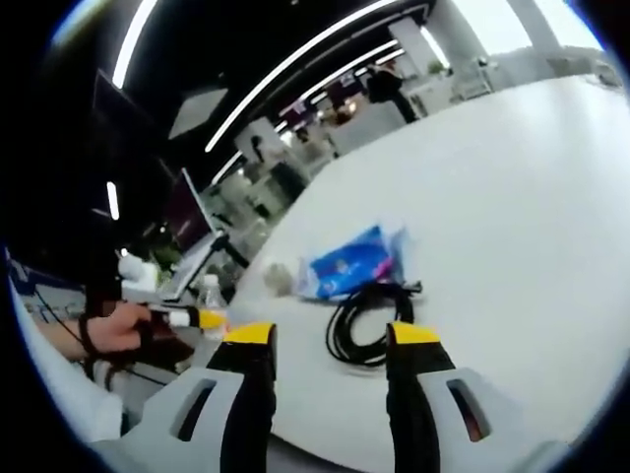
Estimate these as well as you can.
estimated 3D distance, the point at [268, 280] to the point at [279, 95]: 4.41 meters
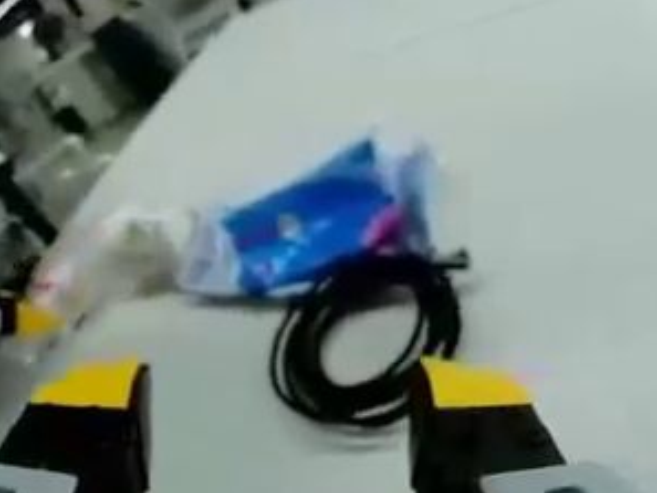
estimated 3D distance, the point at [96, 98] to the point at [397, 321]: 4.09 meters
